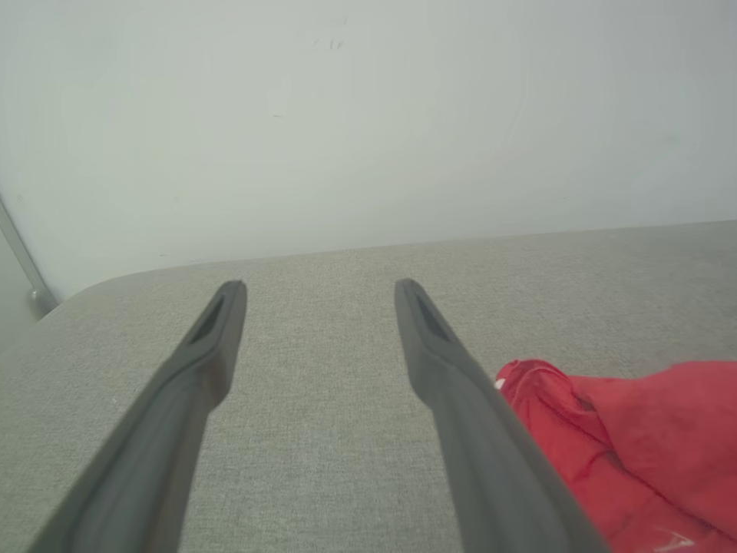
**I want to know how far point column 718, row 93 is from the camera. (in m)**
0.613

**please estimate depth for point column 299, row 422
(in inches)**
10.0

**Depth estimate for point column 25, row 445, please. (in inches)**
9.8

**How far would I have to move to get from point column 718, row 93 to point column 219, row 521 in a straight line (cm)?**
88.3

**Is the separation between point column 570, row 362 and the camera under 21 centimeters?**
No.

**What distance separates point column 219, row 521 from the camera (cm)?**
20.2

